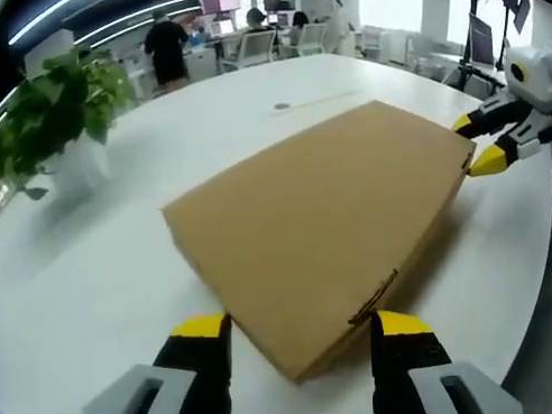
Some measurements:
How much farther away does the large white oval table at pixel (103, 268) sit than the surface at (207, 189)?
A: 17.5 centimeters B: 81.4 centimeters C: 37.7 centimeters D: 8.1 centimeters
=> D
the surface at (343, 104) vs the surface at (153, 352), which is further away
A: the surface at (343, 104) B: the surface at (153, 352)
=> A
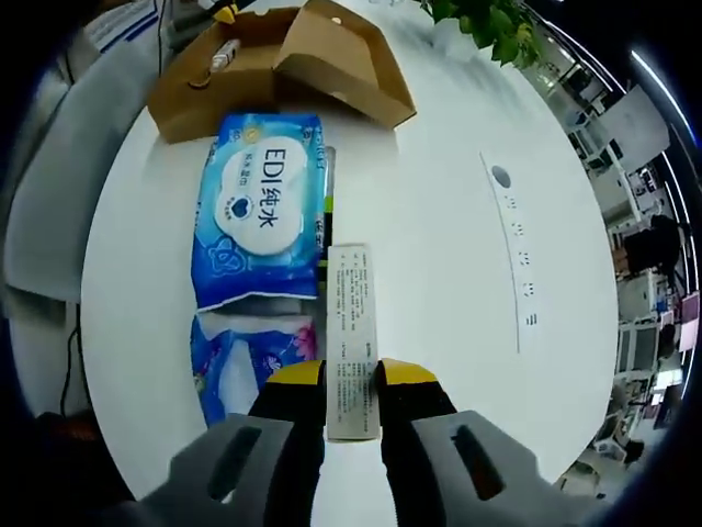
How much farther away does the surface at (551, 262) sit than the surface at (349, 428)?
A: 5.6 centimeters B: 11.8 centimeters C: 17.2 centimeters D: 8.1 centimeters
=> C
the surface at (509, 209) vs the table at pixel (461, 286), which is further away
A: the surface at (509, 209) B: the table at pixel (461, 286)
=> A
